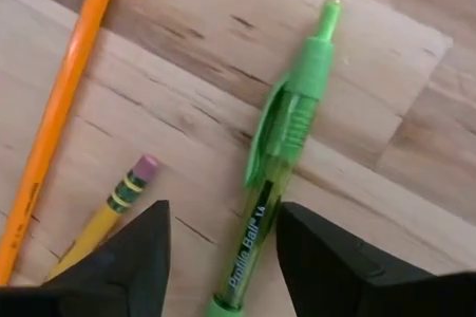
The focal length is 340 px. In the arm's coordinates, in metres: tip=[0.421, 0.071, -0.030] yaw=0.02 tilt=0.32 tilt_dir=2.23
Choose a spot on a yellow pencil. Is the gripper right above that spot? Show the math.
Yellow pencil: at (111, 211)
Going straight down, the gripper lands at: (223, 211)
Gap right in the picture ≈ -0.028 m
Gap up in the picture ≈ 0.004 m
Picture right, in the arm's axes = (cos(yaw), sin(yaw)) = (cos(0.02), sin(0.02)) = (1.000, 0.020)
Picture up, in the arm's axes = (-sin(yaw), cos(yaw)) = (-0.020, 1.000)
Move = gap right × picture right + gap up × picture up = -0.028 × (1.000, 0.020) + 0.004 × (-0.020, 1.000) = (-0.028, 0.003) m
Target = tip + move = (0.421, 0.071) + (-0.028, 0.003) = (0.393, 0.074) m
Length of the move = √((-0.028)² + 0.003²) = 0.028 m
Lined up (within 0.02 m)? 0.028 ≥ 0.02, so no
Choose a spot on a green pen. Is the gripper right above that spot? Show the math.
Green pen: at (273, 175)
Going straight down, the gripper lands at: (223, 211)
Gap right in the picture ≈ 0.014 m
Gap up in the picture ≈ 0.015 m
Picture right, in the arm's axes = (cos(yaw), sin(yaw)) = (cos(0.02), sin(0.02)) = (1.000, 0.020)
Picture up, in the arm's axes = (-sin(yaw), cos(yaw)) = (-0.020, 1.000)
Move = gap right × picture right + gap up × picture up = 0.014 × (1.000, 0.020) + 0.015 × (-0.020, 1.000) = (0.014, 0.015) m
Target = tip + move = (0.421, 0.071) + (0.014, 0.015) = (0.435, 0.086) m
Length of the move = √(0.014² + 0.015²) = 0.021 m
Lined up (within 0.02 m)? 0.021 ≥ 0.02, so no
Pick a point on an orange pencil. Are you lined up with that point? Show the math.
Orange pencil: at (58, 112)
Going straight down, the gripper lands at: (223, 211)
Gap right in the picture ≈ -0.042 m
Gap up in the picture ≈ 0.031 m
Picture right, in the arm's axes = (cos(yaw), sin(yaw)) = (cos(0.02), sin(0.02)) = (1.000, 0.020)
Picture up, in the arm's axes = (-sin(yaw), cos(yaw)) = (-0.020, 1.000)
Move = gap right × picture right + gap up × picture up = -0.042 × (1.000, 0.020) + 0.031 × (-0.020, 1.000) = (-0.043, 0.030) m
Target = tip + move = (0.421, 0.071) + (-0.043, 0.030) = (0.378, 0.101) m
Length of the move = √((-0.043)² + 0.030²) = 0.052 m
Lined up (within 0.02 m)? 0.052 ≥ 0.02, so no
